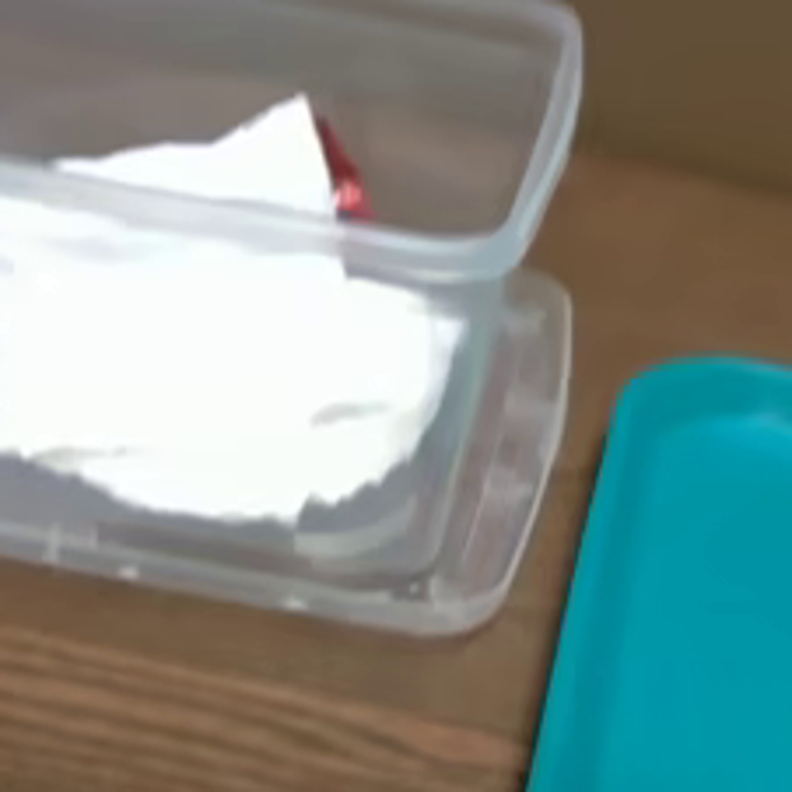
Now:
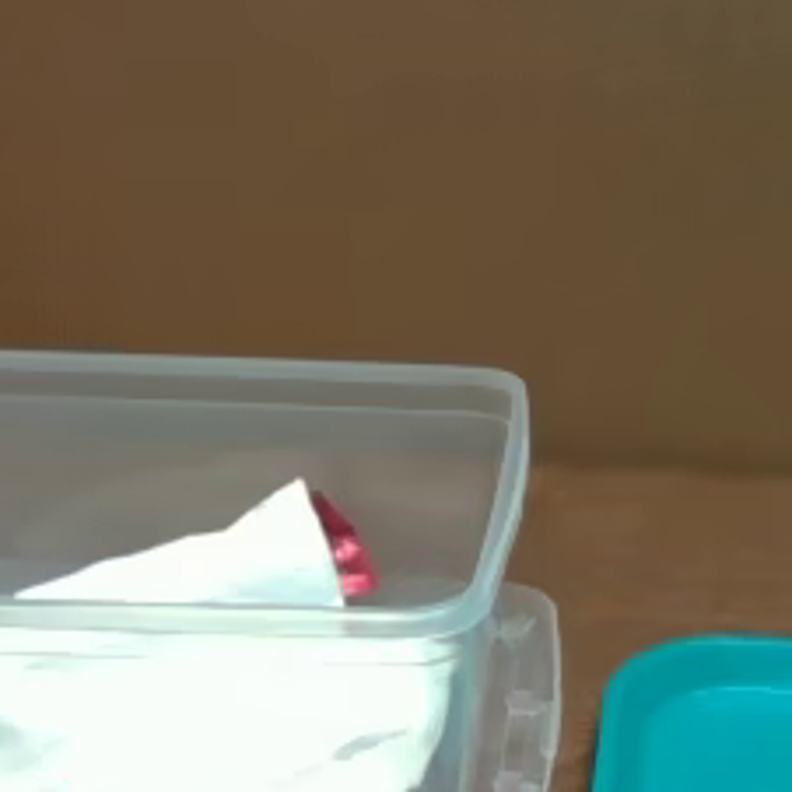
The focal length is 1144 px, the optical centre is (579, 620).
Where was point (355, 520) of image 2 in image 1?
[361, 161]
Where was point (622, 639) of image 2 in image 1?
[638, 349]
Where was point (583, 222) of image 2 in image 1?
out of view
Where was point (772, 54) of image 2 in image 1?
out of view
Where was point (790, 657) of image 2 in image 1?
out of view
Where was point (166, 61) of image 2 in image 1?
out of view
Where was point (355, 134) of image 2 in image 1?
out of view
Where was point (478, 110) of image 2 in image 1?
out of view
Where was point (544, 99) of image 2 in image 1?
out of view
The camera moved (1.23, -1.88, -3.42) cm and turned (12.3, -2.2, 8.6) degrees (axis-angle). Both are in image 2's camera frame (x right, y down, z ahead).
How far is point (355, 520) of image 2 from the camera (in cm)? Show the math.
Same point in image 1: (361, 161)
Lens distortion: small
Without the rotation = (361, 161) rotated by (-12.3, 2.2, -8.6) degrees = (373, 460)
Shift in y = 460 - 520 = -60 px
Pixels from centre = 460 - 620 = -160 px
Depth = (focal length * move down - pixels from centre * move ahead) / shift = (1144 * (-1.88) - (-160) * (-3.42)) / (-60) = (-2150.72 - 547.2) / (-60) = -2697.92 / (-60) = 45.0 cm
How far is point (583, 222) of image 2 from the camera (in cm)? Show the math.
Same point in image 1: out of view, so can't triangulate
Estimated depth: about 56.1 cm
